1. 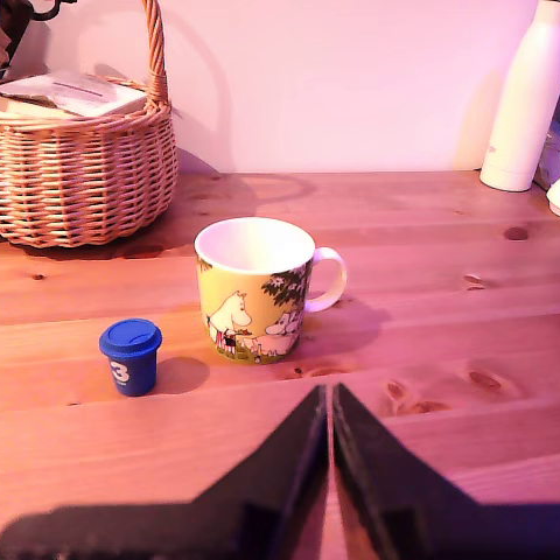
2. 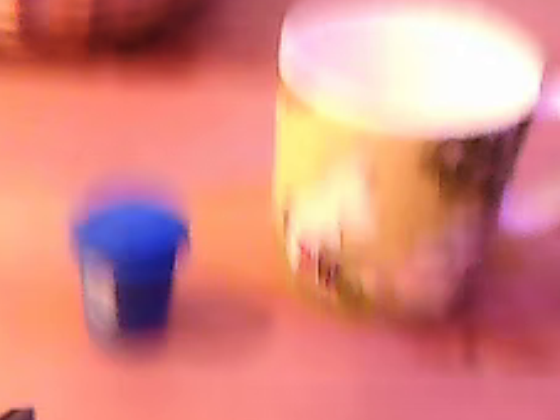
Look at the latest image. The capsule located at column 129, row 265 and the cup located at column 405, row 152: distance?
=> 8.5 centimeters.
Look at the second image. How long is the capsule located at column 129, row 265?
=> 4.5 centimeters.
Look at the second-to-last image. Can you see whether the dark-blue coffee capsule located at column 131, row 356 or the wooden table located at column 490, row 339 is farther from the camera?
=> The wooden table.
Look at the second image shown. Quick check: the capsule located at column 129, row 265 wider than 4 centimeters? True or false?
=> False.
